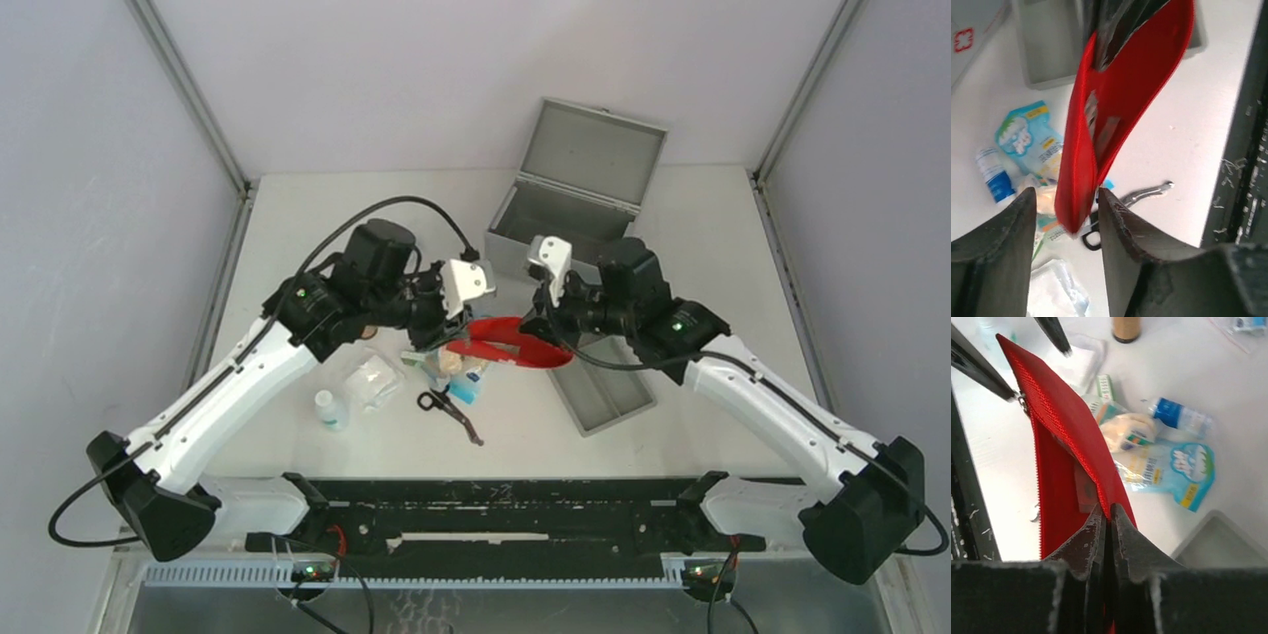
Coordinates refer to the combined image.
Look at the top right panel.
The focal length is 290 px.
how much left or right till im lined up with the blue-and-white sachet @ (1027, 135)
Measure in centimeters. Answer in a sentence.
To line the gripper up with the blue-and-white sachet @ (1027, 135), it needs to move 5.7cm to the left.
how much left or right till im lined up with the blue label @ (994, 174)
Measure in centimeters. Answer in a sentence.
To line the gripper up with the blue label @ (994, 174), it needs to move 10.2cm to the left.
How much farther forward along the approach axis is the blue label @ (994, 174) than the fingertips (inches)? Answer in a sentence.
The along-axis distance from the fingertips to the blue label @ (994, 174) works out to 5.9in.
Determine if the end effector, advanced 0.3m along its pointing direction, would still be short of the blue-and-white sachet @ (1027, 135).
no
